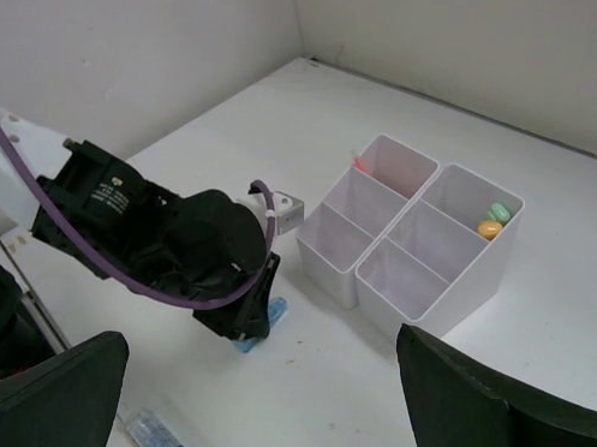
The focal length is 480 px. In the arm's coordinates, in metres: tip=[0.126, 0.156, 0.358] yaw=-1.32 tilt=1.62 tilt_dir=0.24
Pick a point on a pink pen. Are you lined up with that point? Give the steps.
Pink pen: pixel (360, 164)
Spot straight below the gripper: below the image
Error right in the image ≈ 0.067 m
Error up in the image ≈ 0.391 m
Image right, in the arm's axes = (cos(yaw), sin(yaw)) = (cos(-1.32), sin(-1.32)) = (0.248, -0.969)
Image up, in the arm's axes = (-sin(yaw), cos(yaw)) = (0.969, 0.248)
Move = error right × image right + error up × image up = 0.067 × (0.248, -0.969) + 0.391 × (0.969, 0.248) = (0.395, 0.032) m
Goal = tip + move = (0.126, 0.156) + (0.395, 0.032) = (0.521, 0.188) m
Length of the move = √(0.395² + 0.032²) = 0.396 m
Lined up (within 0.02 m)? 0.396 ≥ 0.02, so no
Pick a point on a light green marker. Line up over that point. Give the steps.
Light green marker: pixel (500, 212)
Spot straight below the gripper: below the image
Error right in the image ≈ 0.191 m
Error up in the image ≈ 0.277 m
Image right, in the arm's axes = (cos(yaw), sin(yaw)) = (cos(-1.32), sin(-1.32)) = (0.248, -0.969)
Image up, in the arm's axes = (-sin(yaw), cos(yaw)) = (0.969, 0.248)
Move = error right × image right + error up × image up = 0.191 × (0.248, -0.969) + 0.277 × (0.969, 0.248) = (0.316, -0.116) m
Goal = tip + move = (0.126, 0.156) + (0.316, -0.116) = (0.442, 0.040) m
Length of the move = √(0.316² + (-0.116)²) = 0.337 m
Already lined up (within 0.02 m)? 0.337 ≥ 0.02, so no
